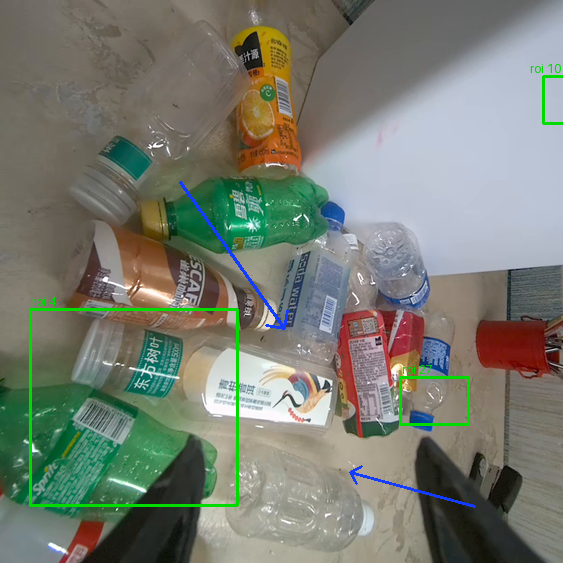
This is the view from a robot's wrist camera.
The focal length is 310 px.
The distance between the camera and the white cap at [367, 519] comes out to 32.6 cm.
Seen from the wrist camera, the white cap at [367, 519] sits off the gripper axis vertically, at 27.2 cm down.
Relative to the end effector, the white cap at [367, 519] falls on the right.
